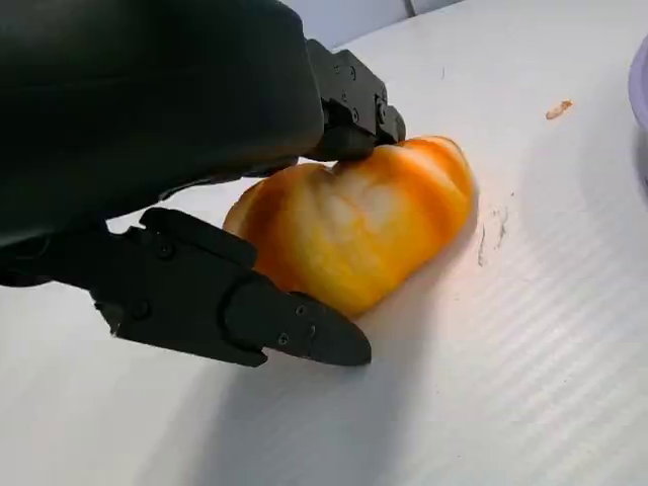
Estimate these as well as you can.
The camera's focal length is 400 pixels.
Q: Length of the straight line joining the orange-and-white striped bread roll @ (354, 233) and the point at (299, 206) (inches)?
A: 0.8 in
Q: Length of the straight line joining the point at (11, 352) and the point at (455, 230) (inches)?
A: 12.7 in
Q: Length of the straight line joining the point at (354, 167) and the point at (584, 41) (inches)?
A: 7.1 in
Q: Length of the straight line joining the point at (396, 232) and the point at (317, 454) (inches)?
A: 3.1 in
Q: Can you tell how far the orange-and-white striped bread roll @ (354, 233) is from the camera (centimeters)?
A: 13.7 cm
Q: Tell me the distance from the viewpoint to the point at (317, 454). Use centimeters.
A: 12.5 cm
